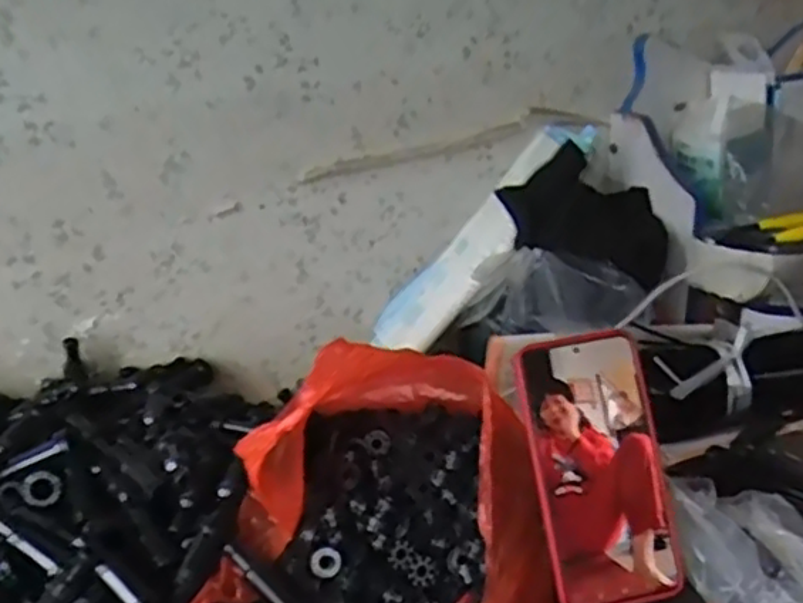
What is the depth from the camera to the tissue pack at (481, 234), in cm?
82.2
